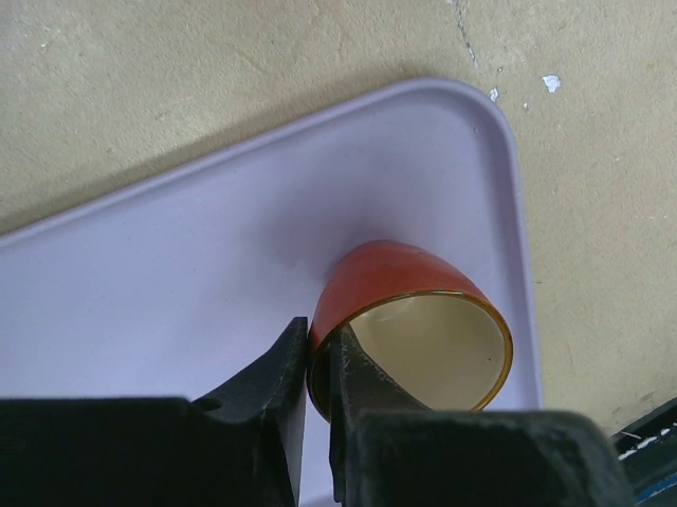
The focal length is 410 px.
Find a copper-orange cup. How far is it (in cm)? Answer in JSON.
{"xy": [384, 275], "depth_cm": 12.2}
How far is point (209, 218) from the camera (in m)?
0.150
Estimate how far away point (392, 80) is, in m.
0.138
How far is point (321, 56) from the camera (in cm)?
13.0
